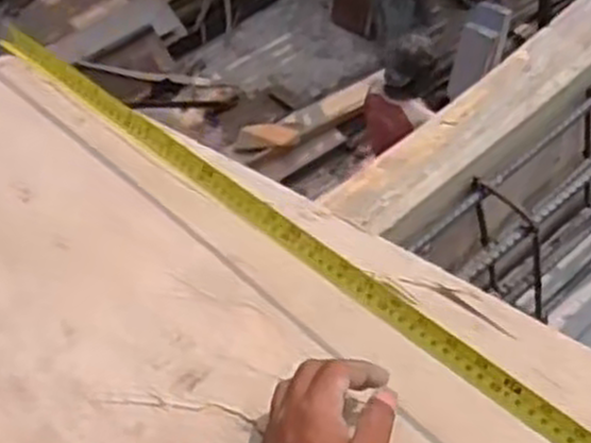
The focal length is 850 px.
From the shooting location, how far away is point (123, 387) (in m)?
0.593

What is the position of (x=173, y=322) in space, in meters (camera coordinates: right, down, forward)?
(-0.088, 0.074, 0.635)

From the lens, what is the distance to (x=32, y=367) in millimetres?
603

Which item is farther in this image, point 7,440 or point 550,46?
point 550,46

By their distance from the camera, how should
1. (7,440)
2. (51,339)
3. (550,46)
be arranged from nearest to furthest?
1. (7,440)
2. (51,339)
3. (550,46)

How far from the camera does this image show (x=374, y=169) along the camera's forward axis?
2.820 ft

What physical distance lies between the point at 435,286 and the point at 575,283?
42.1cm

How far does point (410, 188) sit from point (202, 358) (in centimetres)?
30.8

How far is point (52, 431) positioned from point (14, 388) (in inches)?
1.84

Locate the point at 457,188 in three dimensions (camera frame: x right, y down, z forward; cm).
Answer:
(16.3, -3.3, 84.7)

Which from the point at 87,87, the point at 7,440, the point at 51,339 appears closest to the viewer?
the point at 7,440

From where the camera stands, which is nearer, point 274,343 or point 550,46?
point 274,343

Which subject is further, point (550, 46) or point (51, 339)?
point (550, 46)

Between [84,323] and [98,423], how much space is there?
8.7 centimetres

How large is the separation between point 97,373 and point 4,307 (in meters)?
0.091

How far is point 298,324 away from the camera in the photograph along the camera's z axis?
640 mm

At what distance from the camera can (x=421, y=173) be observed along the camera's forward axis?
2.753ft

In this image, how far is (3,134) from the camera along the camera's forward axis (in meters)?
0.792

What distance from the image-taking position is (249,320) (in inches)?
25.18

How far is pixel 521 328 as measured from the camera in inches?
25.66

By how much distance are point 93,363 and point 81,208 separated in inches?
6.34

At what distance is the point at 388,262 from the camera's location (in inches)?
27.67

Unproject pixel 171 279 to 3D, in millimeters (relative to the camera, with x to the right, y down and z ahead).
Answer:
(-93, 45, 664)
